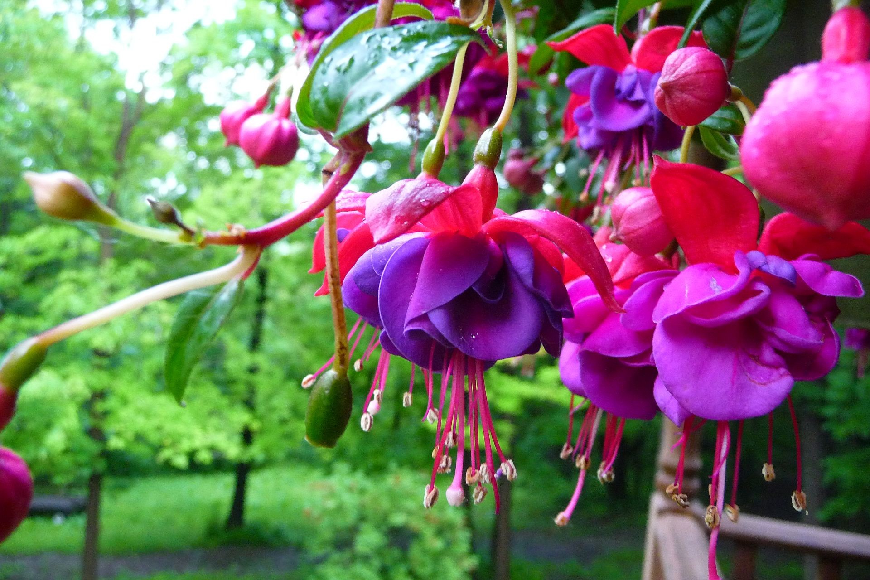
Query: What depth does the camera see the green leaf at pixel x=379, y=71 at? (Unit: centimeters)
Result: 15.7 centimeters
Query: Depth of the purple fuchsia flower at pixel x=466, y=302 from the viewer? (Unit: centimeters)
Result: 19.5 centimeters
Query: Which is nearer to the camera, would you say: the spot at x=749, y=260 or the drooping stem at pixel x=153, y=296?
Result: the drooping stem at pixel x=153, y=296
Query: i need the depth for the magenta flower petal at pixel x=720, y=369
(Unit: centimeters)
Result: 18.5 centimeters
Query: How far away from the viewer does the green seed pod at pixel x=328, y=409 sit? (Unit: centimeters)
Result: 19.0 centimeters
